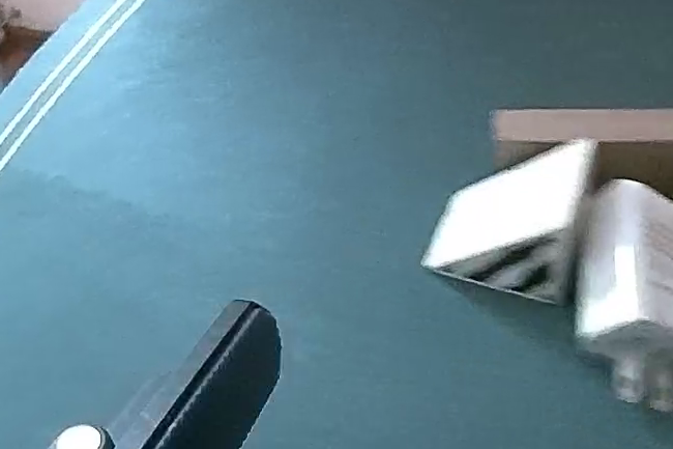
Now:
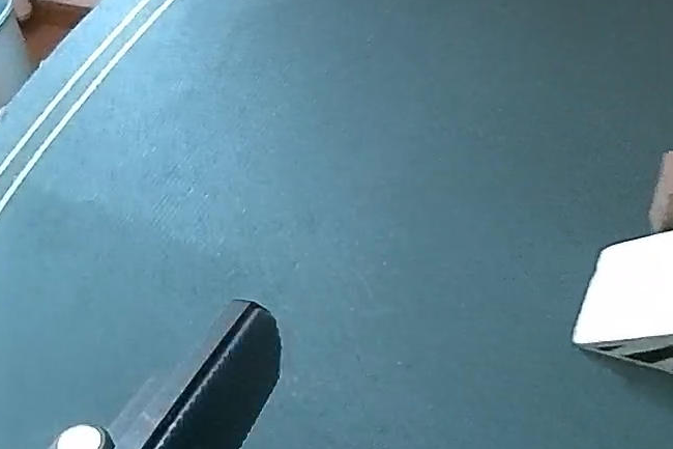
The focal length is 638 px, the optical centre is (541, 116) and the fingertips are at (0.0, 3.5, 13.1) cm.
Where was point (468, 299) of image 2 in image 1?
[349, 238]
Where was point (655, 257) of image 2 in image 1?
[487, 195]
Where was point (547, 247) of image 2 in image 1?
[422, 196]
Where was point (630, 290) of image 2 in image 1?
[466, 221]
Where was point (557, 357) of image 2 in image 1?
[412, 279]
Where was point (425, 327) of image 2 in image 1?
[314, 261]
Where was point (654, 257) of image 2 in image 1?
[486, 195]
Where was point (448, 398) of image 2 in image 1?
[326, 315]
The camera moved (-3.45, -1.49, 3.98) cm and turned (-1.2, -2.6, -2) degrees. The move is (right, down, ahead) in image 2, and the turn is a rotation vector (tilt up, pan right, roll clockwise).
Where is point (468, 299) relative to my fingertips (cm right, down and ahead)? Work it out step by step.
Same point in image 1: (349, 238)
Lens distortion: too large to triangulate
Estimated depth ≈ 15.6 cm
Right of the camera ≈ -1.9 cm
Down from the camera ≈ 4.6 cm
Offset = (right, down, depth) - fingertips = (-1.9, 4.6, 15.6) - (0.0, 3.5, 13.1) = (-1.9, 1.1, 2.5) cm
Between the fingers? no
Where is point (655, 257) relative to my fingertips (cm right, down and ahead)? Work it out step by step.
Same point in image 1: (487, 195)
Lens distortion: small
Corrected for the turn = (487, 195) rotated by (1.2, 2.6, 2) degrees = (514, 180)
Parallax in x = 514 - 655 = -141 px
Pixels from centre = 514 - 541 = -27 px
Depth = (focal length × move right - pixels from centre × move ahead) / parallax = (638 × (-3.45) - (-27) × 3.98) / (-141) = (-2201.1 - (-107.46)) / (-141) = -2093.64 / (-141) = 14.8 cm
Right of the camera = (x - centre x) × depth / focal length = (655 - 541) × 14.8 / 638 = 2.6 cm
Down from the camera = (y - centre y) × depth / focal length = (257 - 116) × 14.8 / 638 = 3.3 cm
Offset = (right, down, depth) - fingertips = (2.6, 3.3, 14.8) - (0.0, 3.5, 13.1) = (2.6, -0.2, 1.7) cm
Between the fingers? no
